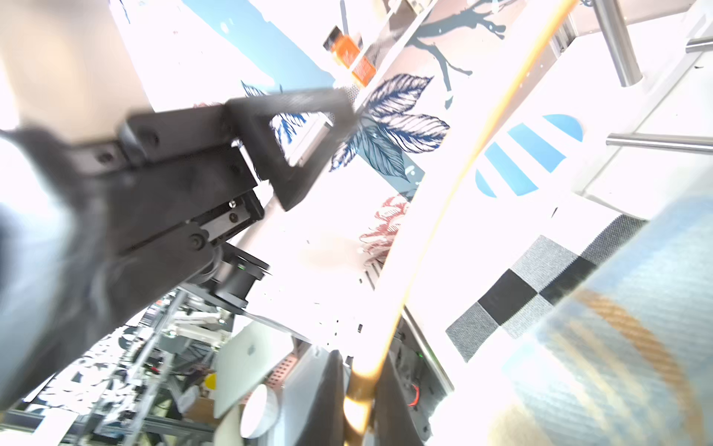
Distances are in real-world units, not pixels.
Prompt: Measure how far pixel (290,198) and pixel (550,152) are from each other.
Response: 540 millimetres

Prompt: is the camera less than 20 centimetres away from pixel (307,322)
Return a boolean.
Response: false

